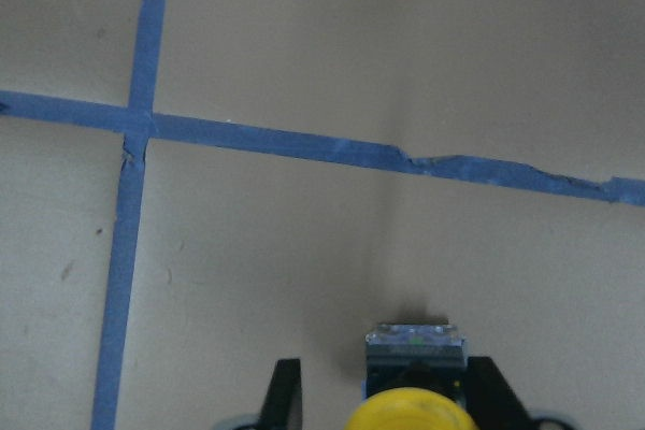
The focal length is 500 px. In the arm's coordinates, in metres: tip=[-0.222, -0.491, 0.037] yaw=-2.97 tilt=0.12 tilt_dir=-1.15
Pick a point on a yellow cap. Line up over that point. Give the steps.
Yellow cap: pixel (402, 425)
Spot straight below the gripper: (383, 385)
Gap right in the image ≈ 0.004 m
Gap up in the image ≈ 0.000 m
Image right, in the arm's axes = (cos(yaw), sin(yaw)) = (cos(-2.97), sin(-2.97)) = (-0.985, -0.171)
Image up, in the arm's axes = (-sin(yaw), cos(yaw)) = (0.171, -0.985)
Move = gap right · image right + gap up · image up = 0.004 · (-0.985, -0.171) + 0.000 · (0.171, -0.985) = (-0.004, -0.001) m
Goal = tip + move = (-0.222, -0.491) + (-0.004, -0.001) = (-0.226, -0.492) m
Distance to move = √((-0.004)² + (-0.001)²) = 0.004 m
Already lined up (within 0.02 m)? 0.004 < 0.02, so yes
